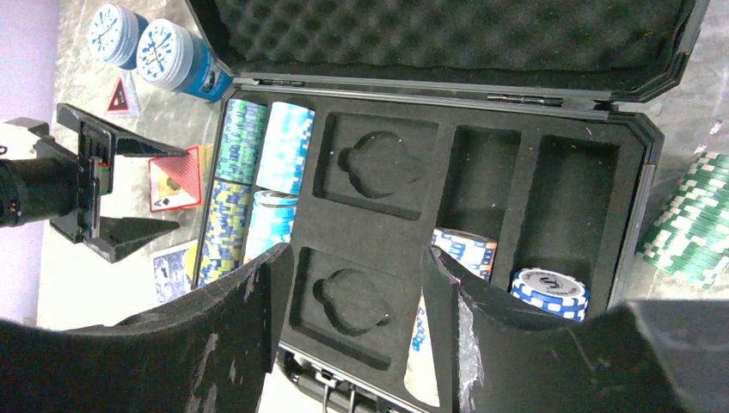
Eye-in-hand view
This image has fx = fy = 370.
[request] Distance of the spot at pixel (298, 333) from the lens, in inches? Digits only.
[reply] 11.6
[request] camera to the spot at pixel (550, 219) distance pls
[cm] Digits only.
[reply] 23.2
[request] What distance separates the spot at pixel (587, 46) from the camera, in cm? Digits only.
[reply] 20.5
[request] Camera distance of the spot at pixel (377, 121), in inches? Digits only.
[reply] 11.0
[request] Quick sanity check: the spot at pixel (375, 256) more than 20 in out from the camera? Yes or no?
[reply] No
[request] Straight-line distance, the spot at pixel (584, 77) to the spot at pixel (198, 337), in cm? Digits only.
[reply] 22.9
